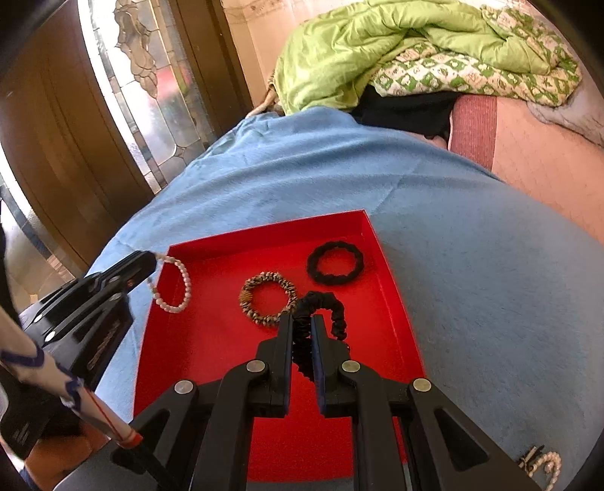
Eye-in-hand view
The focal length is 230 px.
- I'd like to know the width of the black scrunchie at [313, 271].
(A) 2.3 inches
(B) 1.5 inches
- (A)
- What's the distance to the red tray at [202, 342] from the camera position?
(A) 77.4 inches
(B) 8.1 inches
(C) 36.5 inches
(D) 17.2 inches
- (B)
